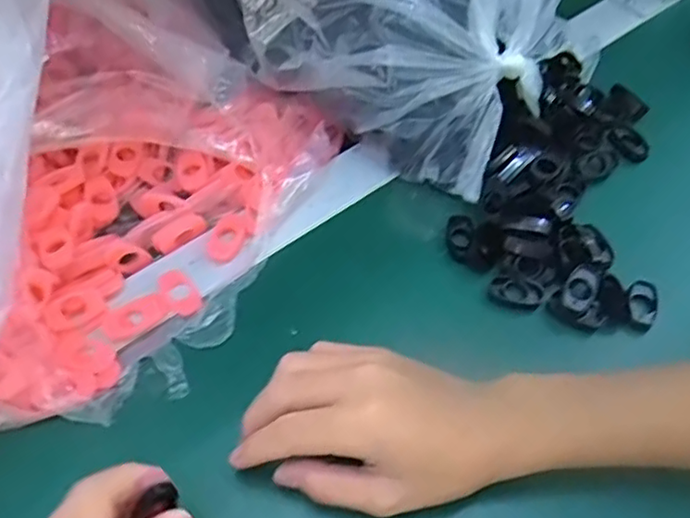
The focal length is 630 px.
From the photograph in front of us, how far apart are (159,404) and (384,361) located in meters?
0.129

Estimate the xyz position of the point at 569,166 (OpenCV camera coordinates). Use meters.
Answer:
(0.155, -0.064, 0.439)

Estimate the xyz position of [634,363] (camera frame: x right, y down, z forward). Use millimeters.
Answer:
(409, 147, 893)

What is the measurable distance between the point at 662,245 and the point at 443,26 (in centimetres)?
49.1

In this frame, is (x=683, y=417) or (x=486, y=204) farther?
(x=486, y=204)

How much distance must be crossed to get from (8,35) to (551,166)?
12.97 inches

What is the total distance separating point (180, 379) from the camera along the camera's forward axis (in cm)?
34.8

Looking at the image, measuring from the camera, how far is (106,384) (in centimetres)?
34.4

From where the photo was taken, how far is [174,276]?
380mm

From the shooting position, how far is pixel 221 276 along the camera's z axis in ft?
1.261

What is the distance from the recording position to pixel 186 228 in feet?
1.305

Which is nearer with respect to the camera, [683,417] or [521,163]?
[683,417]

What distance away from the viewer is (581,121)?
1.502ft

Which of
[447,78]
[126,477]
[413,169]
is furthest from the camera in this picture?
[413,169]

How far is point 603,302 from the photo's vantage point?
37.2 cm

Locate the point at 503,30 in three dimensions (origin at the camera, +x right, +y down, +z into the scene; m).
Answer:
(0.100, -0.144, 0.400)

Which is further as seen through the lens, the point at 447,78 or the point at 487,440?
the point at 447,78

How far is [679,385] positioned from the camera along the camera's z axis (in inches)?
12.36

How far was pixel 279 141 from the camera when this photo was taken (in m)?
0.432

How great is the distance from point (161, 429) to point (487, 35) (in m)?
0.302

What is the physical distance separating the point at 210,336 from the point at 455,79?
0.215 metres

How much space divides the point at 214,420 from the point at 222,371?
0.091 feet

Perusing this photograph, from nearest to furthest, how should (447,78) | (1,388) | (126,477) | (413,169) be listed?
(126,477) → (1,388) → (447,78) → (413,169)
